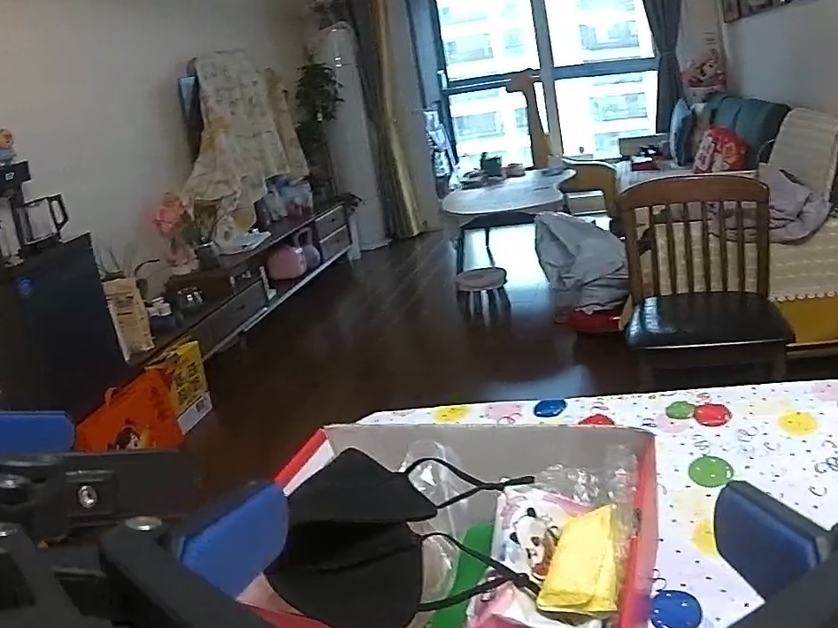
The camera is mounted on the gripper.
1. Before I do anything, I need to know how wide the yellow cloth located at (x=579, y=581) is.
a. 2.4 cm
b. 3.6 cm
b.
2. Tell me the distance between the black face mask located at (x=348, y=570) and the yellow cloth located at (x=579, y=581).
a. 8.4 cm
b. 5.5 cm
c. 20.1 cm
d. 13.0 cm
d.
